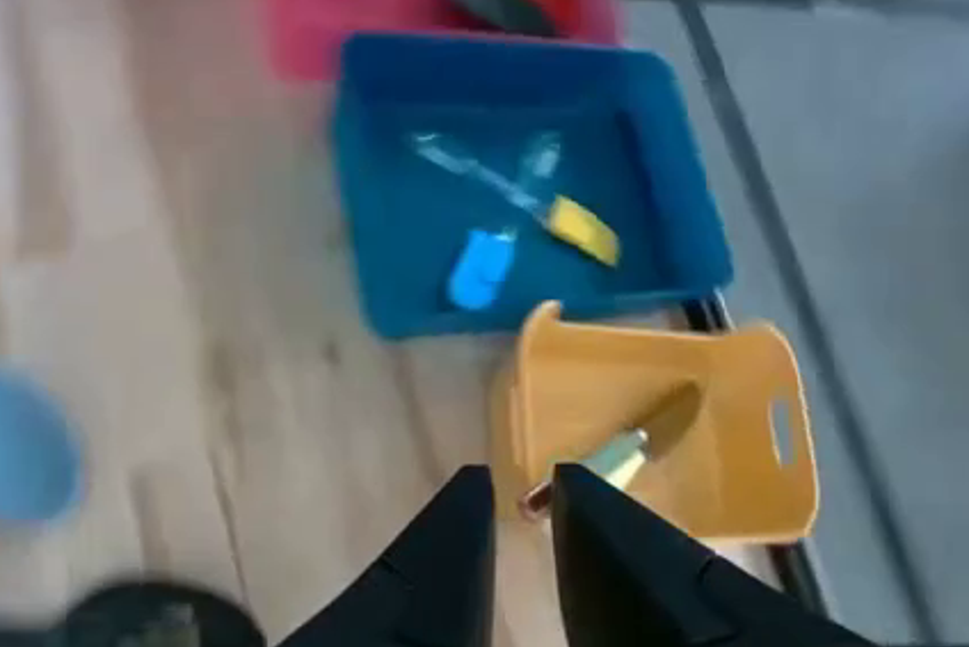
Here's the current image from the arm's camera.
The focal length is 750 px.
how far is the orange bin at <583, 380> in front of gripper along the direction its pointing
approximately 15.2 inches
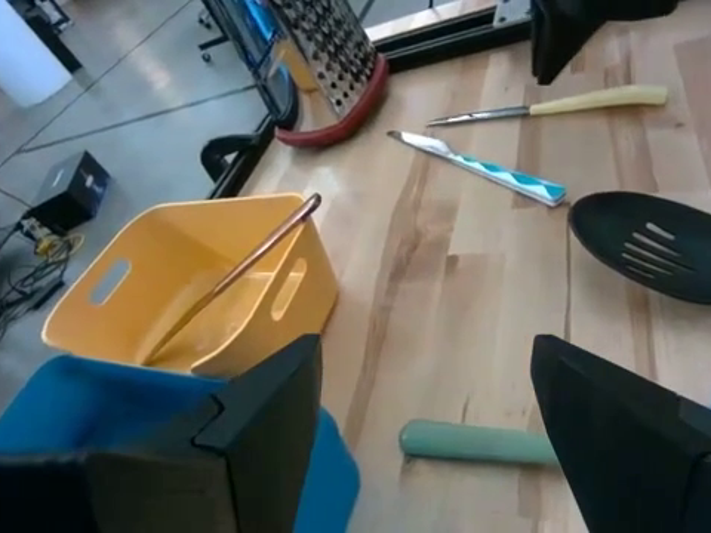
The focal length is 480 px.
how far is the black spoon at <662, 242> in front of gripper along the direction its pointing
approximately 7.0 inches
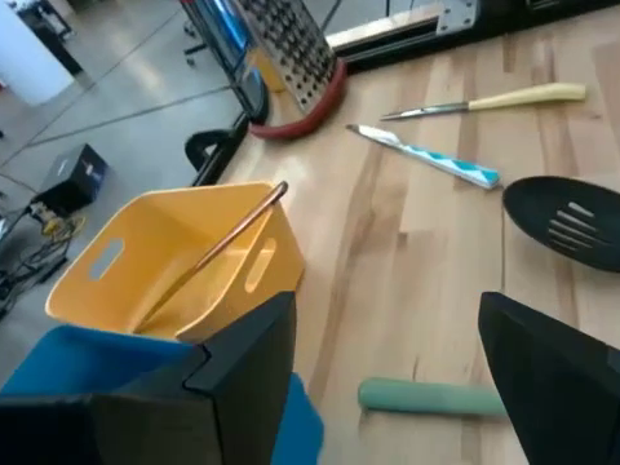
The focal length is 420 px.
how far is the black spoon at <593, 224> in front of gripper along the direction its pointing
approximately 6.8 inches
